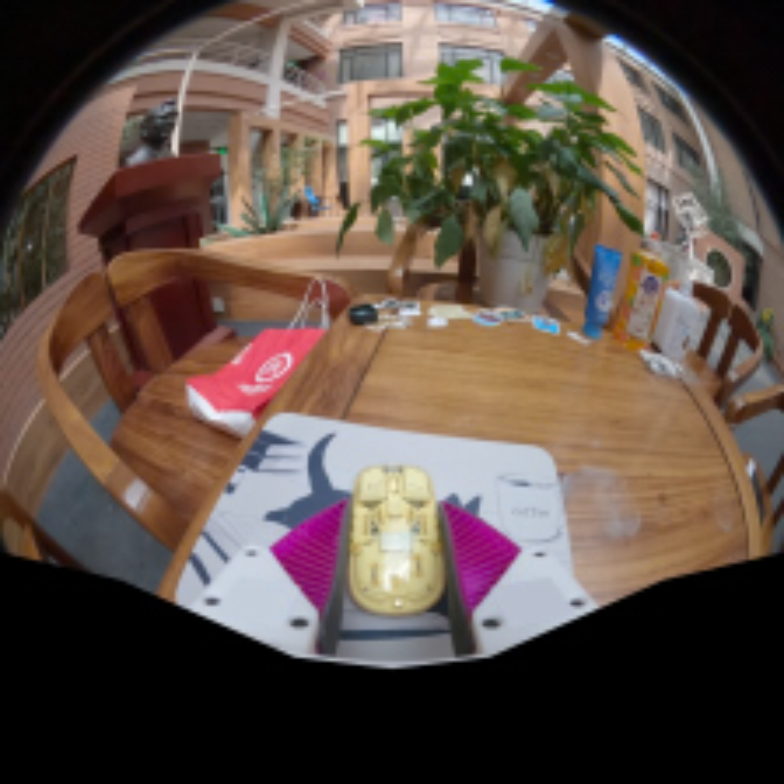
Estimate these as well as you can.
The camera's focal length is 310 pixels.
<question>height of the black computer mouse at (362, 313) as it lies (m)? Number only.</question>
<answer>0.021</answer>
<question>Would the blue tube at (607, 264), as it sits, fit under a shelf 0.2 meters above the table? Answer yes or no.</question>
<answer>yes</answer>
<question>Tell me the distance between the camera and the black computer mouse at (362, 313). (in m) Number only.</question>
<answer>0.439</answer>
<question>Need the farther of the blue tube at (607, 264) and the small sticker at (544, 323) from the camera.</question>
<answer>small sticker</answer>
